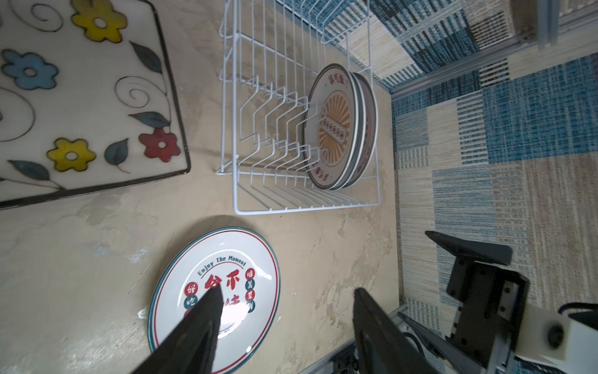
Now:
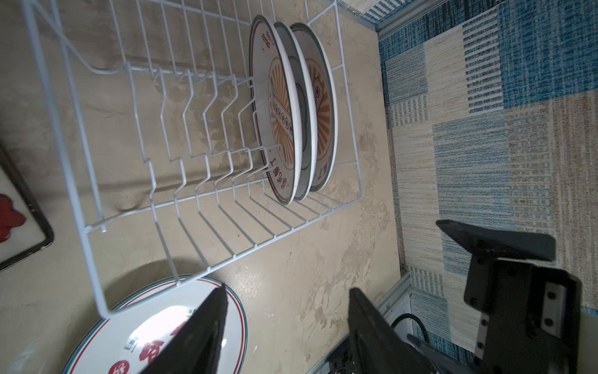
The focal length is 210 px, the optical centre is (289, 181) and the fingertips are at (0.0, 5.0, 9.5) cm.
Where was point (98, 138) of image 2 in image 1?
[212, 119]
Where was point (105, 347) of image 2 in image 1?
[186, 267]
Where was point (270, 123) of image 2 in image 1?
[317, 136]
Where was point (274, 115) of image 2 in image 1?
[323, 129]
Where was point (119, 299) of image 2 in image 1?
[200, 234]
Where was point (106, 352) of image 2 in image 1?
[188, 269]
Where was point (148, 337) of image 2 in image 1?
[212, 271]
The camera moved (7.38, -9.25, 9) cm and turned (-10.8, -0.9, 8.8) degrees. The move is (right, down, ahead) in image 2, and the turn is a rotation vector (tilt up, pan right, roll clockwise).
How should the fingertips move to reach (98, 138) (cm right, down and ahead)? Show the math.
Match in image 1: (212, 119)
Lens distortion: small
With the camera's turn undone = (212, 119) rotated by (10.8, 0.9, -8.8) degrees = (198, 87)
Shift in x = 198 - 98 = 100 px
Pixels from centre = 198 - 289 = -91 px
Depth = (focal length × move right - pixels from centre × move ahead) / shift = (210 × 7.38 - (-91) × 9) / 100 = (1549.8 - (-819)) / 100 = 2368.8 / 100 = 23.7 cm
Right of the camera ≈ -21.6 cm
Down from the camera ≈ -4.6 cm
From the fingertips = (right, down, depth) - fingertips = (-21.6, -4.6, 23.7) - (0.0, 5.0, 9.5) = (-21.6, -9.6, 14.2) cm
Between the fingers? no
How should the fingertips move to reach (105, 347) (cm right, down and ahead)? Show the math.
Match in image 1: (186, 267)
Lens distortion: small
With the camera's turn undone = (186, 267) rotated by (10.8, 0.9, -8.8) degrees = (207, 236)
Shift in y = 236 - 347 = -111 px
Pixels from centre = 236 - 181 = 55 px
Depth = (focal length × move down - pixels from centre × move ahead) / shift = (210 × (-9.25) - 55 × 9) / (-111) = (-1942.5 - 495) / (-111) = -2437.5 / (-111) = 22.0 cm
Right of the camera ≈ -19.3 cm
Down from the camera ≈ 16.4 cm
From the fingertips = (right, down, depth) - fingertips = (-19.3, 16.4, 22.0) - (0.0, 5.0, 9.5) = (-19.3, 11.4, 12.5) cm
Between the fingers? no
